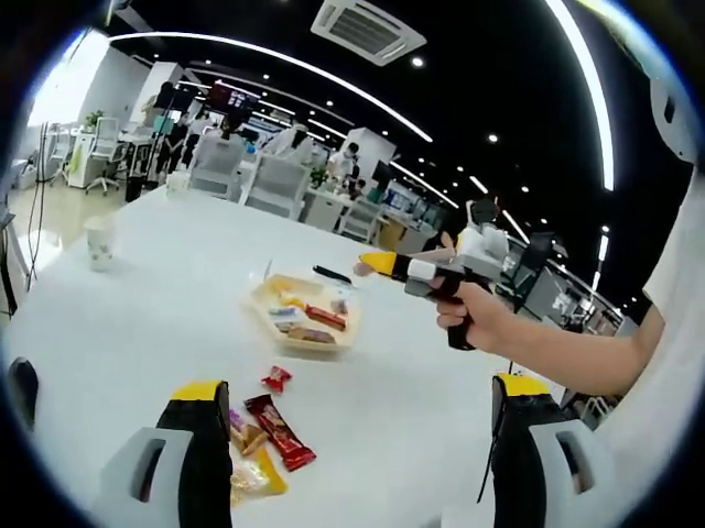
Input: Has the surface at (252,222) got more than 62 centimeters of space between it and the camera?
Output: Yes.
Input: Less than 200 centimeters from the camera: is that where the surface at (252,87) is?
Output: No.
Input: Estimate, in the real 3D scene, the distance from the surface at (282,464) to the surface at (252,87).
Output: 645.7 centimeters.
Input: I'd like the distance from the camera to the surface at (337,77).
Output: 274.8 centimeters.
